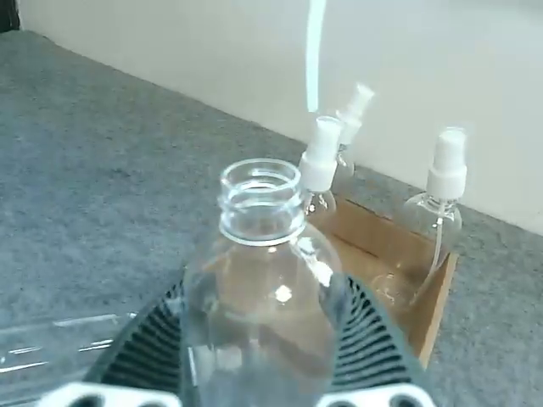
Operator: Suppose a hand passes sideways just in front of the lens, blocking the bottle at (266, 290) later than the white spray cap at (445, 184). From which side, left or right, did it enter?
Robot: Right
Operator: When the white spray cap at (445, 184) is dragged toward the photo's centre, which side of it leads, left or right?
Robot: Left
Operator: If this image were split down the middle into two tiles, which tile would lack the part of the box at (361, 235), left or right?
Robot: Left
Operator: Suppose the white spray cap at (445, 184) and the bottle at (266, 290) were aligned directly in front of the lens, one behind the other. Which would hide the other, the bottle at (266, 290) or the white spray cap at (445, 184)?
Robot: The bottle
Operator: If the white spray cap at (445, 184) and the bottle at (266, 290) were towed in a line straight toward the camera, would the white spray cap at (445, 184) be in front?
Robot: No
